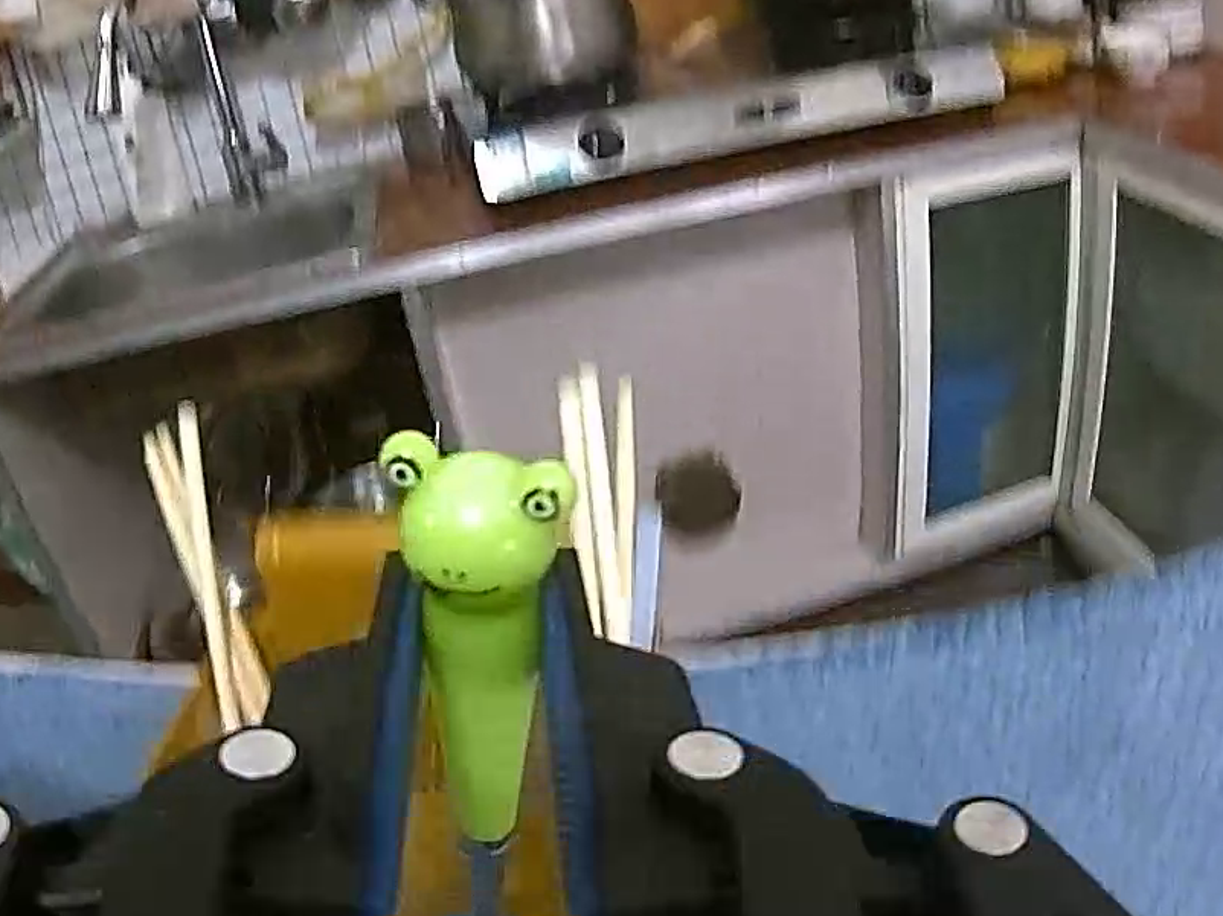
**Question:** If you need the longer item, which of the pot at (543,20) or the green frog-head handle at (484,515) should you not choose?
**Answer:** the green frog-head handle

**Question:** Two boxes are each made to snugly fit one item, the pot at (543,20) or the green frog-head handle. Which box is made for the pot at (543,20), the smaller box or the bigger box?
**Answer:** the bigger box

